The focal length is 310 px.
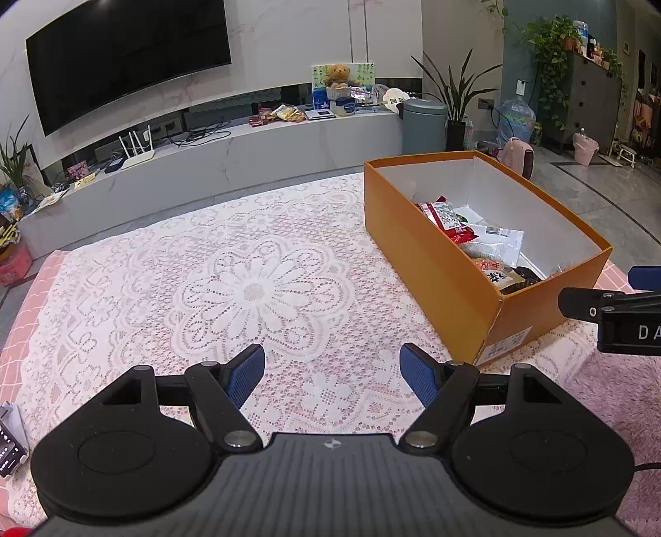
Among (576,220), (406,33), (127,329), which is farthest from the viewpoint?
(406,33)

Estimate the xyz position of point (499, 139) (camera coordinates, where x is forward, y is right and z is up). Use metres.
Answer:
(2.008, 1.323, 1.093)

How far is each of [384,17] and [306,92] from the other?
0.701m

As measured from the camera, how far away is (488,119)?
1981mm

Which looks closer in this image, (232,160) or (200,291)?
(200,291)

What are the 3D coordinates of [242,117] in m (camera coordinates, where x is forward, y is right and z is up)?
(1.640, -0.541, 0.967)

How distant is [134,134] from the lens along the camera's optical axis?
4.448 ft

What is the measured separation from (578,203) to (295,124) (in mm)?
1704

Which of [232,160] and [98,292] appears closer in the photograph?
[98,292]

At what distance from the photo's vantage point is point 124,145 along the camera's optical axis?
1.362 m

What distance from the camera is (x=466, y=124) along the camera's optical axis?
5.737 feet

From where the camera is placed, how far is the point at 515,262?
0.346 meters

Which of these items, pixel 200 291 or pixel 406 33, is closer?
pixel 200 291

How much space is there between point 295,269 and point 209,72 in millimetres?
1561

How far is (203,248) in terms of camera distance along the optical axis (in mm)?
497

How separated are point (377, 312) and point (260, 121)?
156.4 centimetres

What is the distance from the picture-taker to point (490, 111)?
76.11 inches

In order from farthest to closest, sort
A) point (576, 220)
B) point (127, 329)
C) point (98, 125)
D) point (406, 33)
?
point (406, 33), point (98, 125), point (127, 329), point (576, 220)

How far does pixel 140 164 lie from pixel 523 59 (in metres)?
2.804

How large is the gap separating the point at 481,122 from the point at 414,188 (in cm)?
212.1

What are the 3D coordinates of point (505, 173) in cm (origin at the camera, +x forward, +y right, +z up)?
(39.8, 26.4, 15.9)

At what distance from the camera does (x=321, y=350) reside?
1.088 ft

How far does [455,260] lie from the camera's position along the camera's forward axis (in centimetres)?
26.4
